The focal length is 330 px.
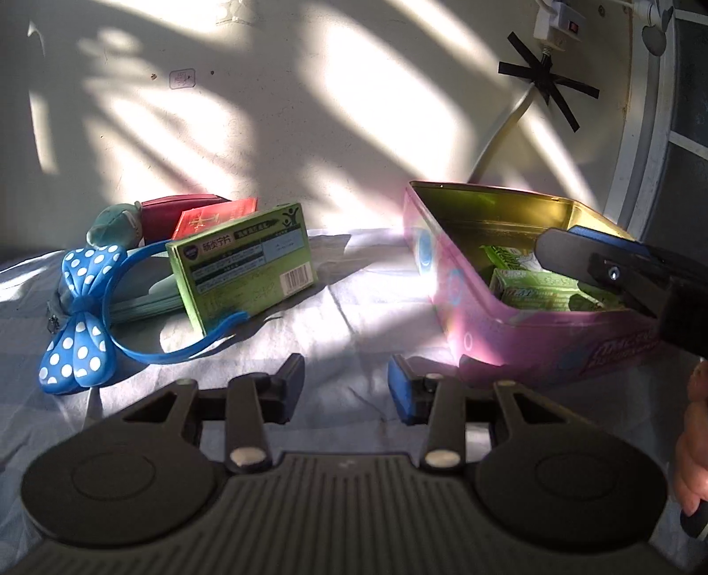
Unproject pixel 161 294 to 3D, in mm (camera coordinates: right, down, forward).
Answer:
(-163, 9, 261)

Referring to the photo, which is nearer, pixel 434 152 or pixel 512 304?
pixel 512 304

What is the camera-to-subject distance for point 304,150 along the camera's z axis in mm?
390

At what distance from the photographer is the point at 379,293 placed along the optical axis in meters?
0.31

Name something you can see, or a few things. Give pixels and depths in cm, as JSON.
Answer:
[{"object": "sunlit white cloth", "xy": [363, 283], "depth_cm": 32.6}, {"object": "green packet", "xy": [509, 257], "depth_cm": 33.3}, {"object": "pink tin", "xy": [509, 327], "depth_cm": 18.1}, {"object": "green box", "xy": [244, 270], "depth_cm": 25.5}]

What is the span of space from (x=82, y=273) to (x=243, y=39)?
1.014 feet

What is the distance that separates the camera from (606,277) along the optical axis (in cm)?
9.7

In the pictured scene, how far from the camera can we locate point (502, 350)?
19.0cm

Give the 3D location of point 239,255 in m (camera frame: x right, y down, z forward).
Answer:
(-0.083, -0.023, 0.250)

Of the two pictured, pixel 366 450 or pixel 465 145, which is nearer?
pixel 366 450

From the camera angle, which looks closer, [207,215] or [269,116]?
[207,215]

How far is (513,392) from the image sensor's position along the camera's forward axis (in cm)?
8.6

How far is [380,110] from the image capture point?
1.228ft

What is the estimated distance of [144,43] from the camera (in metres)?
0.26

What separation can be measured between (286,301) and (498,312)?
18.3cm

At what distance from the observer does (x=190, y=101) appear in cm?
32.5

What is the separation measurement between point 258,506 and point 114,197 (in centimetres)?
47.2

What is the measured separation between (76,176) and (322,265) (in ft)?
1.25
